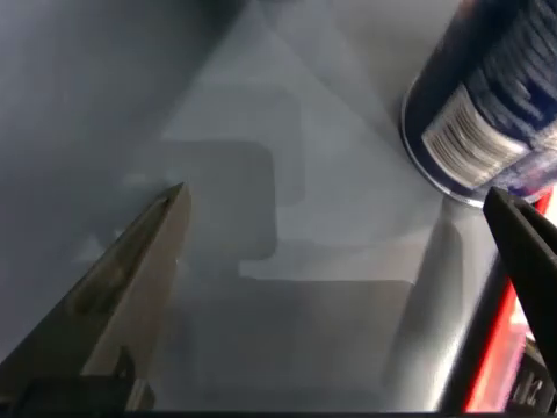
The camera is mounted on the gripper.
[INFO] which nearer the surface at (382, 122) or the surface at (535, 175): the surface at (535, 175)
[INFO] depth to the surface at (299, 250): 131 millimeters
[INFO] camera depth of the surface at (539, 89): 79 millimeters
